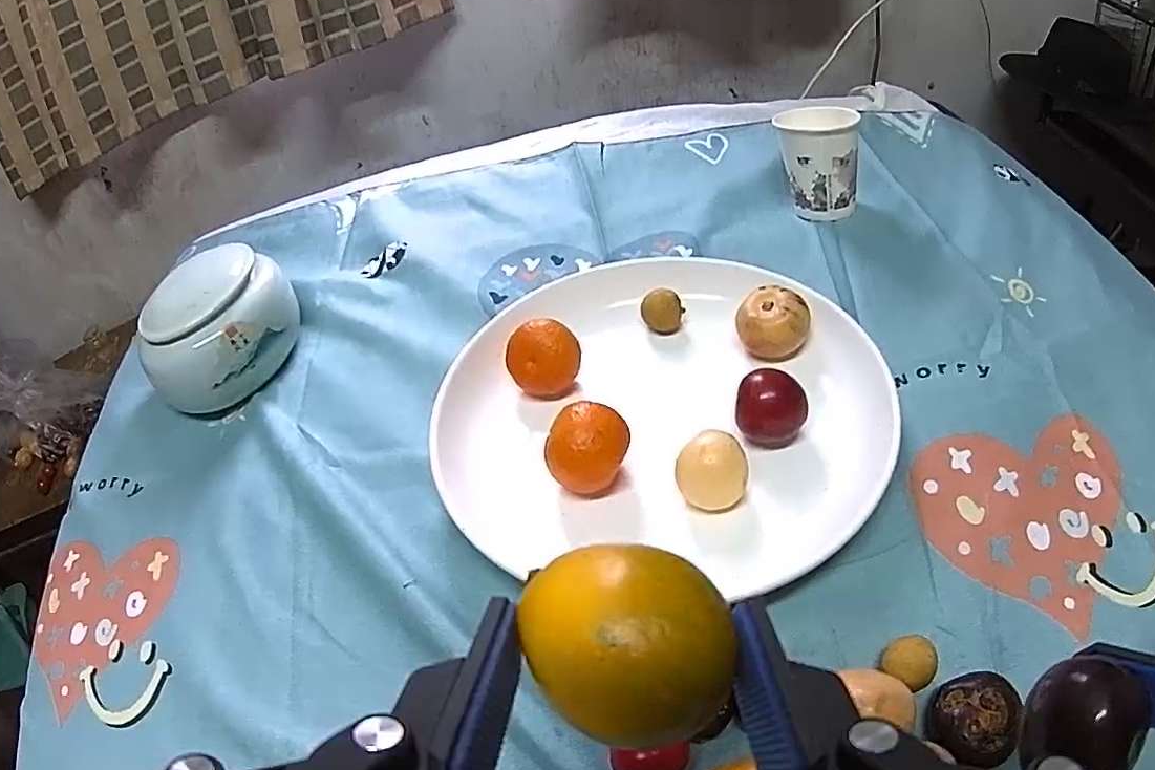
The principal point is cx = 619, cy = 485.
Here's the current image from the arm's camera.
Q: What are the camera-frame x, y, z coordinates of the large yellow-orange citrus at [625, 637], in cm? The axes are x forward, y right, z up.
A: (10.2, 0.0, -3.1)
